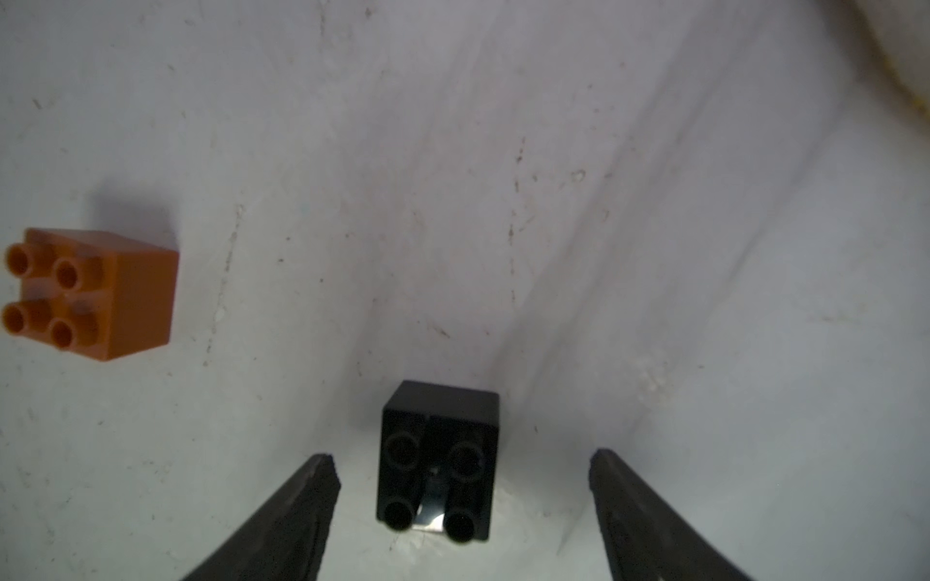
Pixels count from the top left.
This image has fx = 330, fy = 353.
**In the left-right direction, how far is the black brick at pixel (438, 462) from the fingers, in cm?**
Left: 0.6 cm

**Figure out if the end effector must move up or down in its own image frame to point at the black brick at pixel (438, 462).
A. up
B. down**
A.

